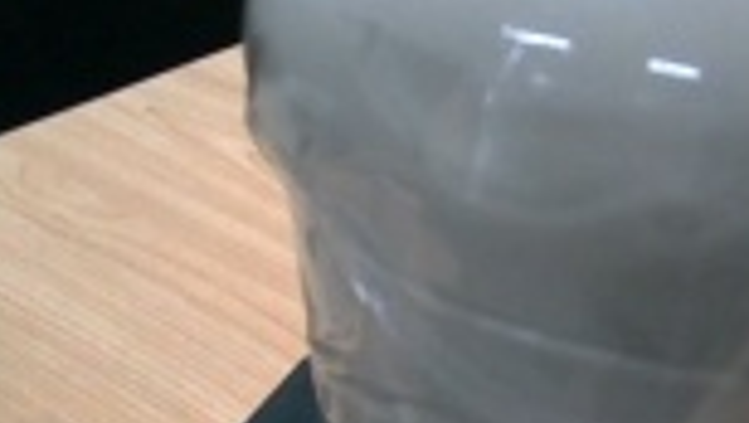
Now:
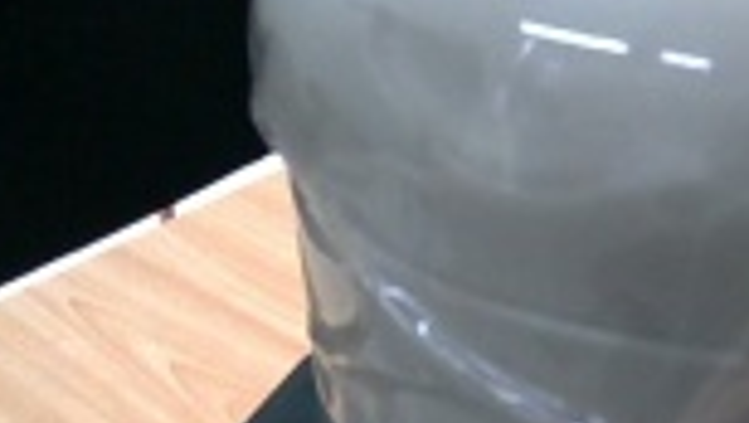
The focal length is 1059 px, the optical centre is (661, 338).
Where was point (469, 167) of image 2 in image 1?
moved
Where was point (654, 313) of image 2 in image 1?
moved
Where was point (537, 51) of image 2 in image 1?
moved
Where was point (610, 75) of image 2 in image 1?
moved
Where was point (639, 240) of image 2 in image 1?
moved
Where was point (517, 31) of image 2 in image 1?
moved
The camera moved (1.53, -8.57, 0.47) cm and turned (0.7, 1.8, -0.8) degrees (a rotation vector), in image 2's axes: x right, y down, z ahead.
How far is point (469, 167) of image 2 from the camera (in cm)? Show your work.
In image 1: it moved, so can't triangulate
Estimated depth: about 5.3 cm
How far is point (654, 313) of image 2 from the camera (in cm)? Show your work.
In image 1: it moved, so can't triangulate
Estimated depth: about 5.4 cm
